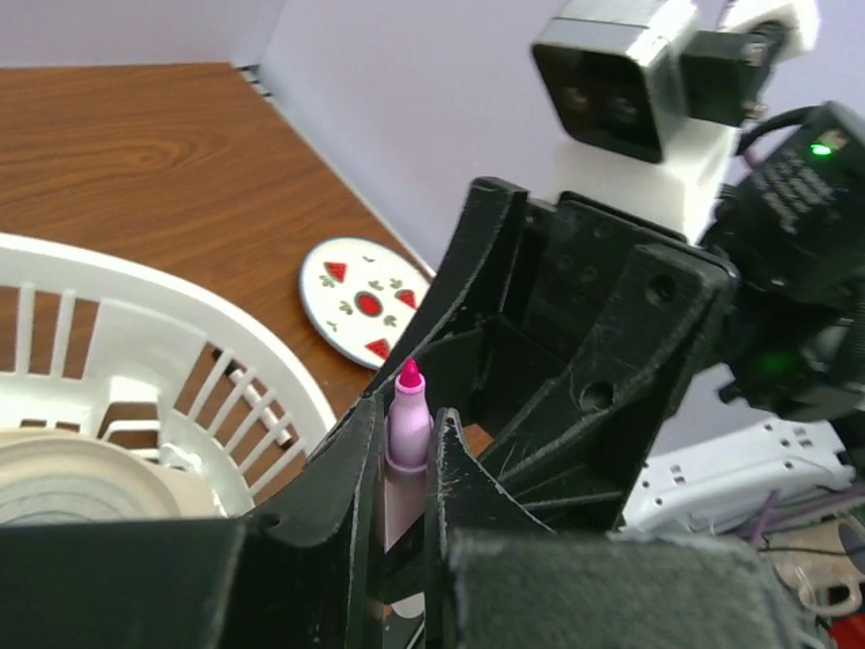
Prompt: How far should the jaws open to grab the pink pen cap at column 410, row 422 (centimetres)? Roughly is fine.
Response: 1 cm

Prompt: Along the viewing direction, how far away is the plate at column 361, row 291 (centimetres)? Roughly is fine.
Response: 68 cm

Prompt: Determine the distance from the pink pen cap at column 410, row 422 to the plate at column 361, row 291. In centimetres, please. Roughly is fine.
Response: 56 cm

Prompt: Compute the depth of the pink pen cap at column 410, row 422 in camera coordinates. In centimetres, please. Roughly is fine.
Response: 13 cm

